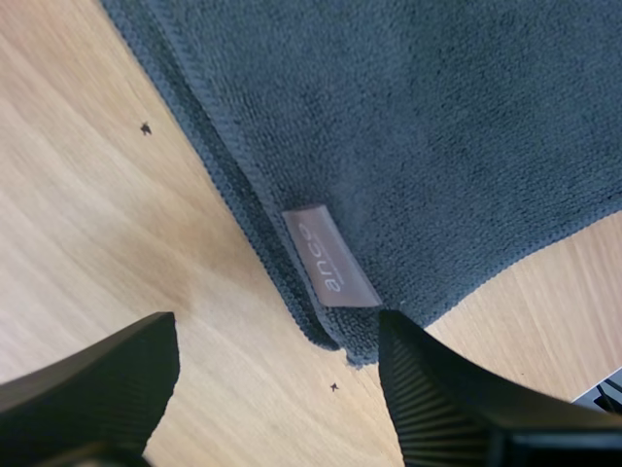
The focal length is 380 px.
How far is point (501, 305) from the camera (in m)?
0.166
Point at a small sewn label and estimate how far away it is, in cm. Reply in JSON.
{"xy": [330, 257], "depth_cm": 12.9}
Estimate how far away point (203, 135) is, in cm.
11.8
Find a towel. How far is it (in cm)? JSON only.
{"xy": [437, 117], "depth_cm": 13.2}
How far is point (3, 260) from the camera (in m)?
0.115
